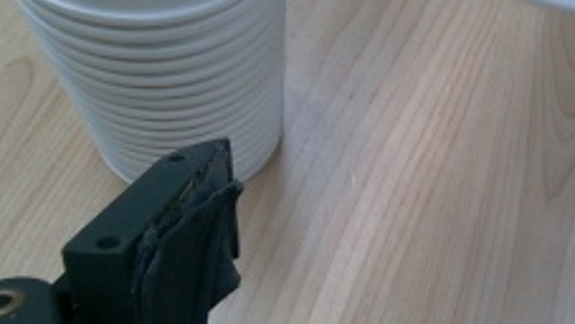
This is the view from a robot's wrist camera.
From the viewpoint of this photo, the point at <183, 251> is 8cm away.
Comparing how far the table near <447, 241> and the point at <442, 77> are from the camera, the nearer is the table near <447, 241>.
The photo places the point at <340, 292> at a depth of 20cm.
